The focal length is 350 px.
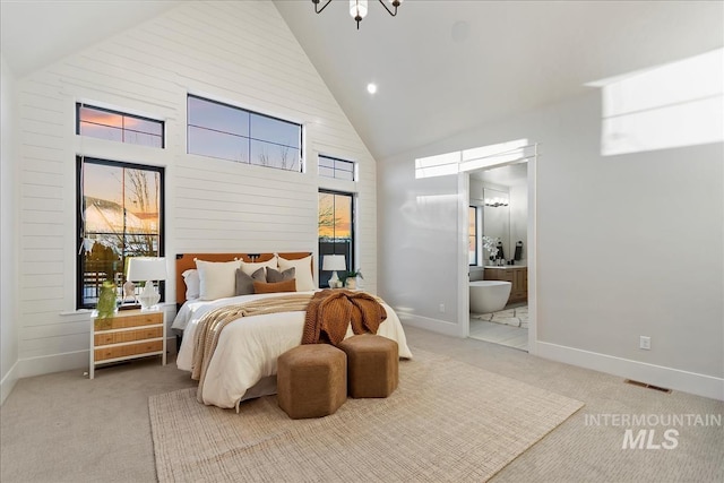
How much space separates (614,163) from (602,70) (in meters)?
0.91

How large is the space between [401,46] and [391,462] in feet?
14.5

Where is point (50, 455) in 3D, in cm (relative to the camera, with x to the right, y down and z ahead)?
(-186, 128, 208)

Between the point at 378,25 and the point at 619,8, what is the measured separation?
2.51 meters

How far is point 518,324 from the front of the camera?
5512mm

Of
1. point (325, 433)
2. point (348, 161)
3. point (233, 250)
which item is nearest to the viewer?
point (325, 433)

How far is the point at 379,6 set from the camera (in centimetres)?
410

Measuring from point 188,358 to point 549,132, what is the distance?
4.42 m

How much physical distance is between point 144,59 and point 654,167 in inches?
216

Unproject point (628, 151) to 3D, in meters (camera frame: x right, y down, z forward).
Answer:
(2.57, -0.87, 3.35)

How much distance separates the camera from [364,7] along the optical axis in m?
2.64

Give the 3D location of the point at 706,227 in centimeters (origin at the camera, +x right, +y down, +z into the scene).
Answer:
(290, -11, 292)

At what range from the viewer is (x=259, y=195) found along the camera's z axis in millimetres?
4961

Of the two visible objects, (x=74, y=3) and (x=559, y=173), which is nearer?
(x=74, y=3)

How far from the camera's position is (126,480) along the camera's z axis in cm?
186

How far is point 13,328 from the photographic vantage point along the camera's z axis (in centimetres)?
318

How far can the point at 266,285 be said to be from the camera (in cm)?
405

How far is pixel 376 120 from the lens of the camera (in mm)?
5625

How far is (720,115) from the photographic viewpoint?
2867 millimetres

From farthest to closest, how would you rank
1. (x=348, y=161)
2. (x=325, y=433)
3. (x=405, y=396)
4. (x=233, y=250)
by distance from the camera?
(x=348, y=161) > (x=233, y=250) > (x=405, y=396) > (x=325, y=433)

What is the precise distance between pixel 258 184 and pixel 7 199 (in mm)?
2554

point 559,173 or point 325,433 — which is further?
point 559,173

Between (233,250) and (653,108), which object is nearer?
(653,108)
